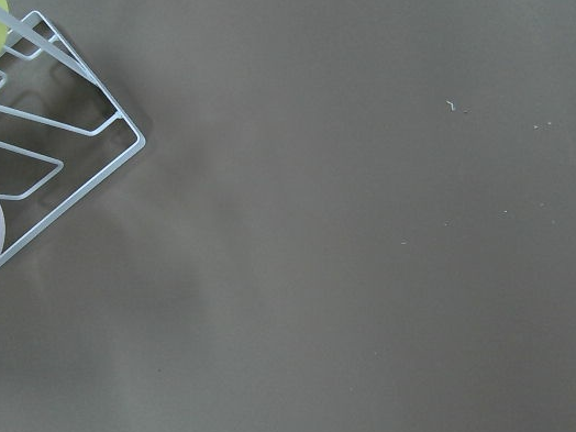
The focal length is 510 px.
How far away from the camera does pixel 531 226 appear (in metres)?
0.369

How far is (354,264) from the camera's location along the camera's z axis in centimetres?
37.4

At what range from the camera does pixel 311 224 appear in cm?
37.6

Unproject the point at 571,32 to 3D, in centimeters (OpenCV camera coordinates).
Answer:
(20.4, -13.2, 37.1)

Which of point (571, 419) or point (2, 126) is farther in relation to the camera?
point (2, 126)

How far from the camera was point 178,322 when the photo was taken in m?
0.379

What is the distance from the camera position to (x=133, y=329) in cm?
38.1

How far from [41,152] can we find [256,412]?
255 millimetres

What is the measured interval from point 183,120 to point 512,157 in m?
0.242

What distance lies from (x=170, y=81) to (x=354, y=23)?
14.4cm

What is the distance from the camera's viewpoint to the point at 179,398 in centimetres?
37.7

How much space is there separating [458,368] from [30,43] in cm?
40.3

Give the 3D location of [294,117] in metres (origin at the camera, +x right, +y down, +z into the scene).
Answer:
(0.004, -0.074, 0.379)

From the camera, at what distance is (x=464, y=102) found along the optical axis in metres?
0.373

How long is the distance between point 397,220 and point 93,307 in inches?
9.25

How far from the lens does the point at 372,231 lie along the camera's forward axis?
0.374 metres

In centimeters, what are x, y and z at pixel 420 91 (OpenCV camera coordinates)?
(9.7, -9.1, 37.5)

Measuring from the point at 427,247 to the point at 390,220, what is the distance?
32mm

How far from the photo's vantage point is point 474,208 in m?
0.371
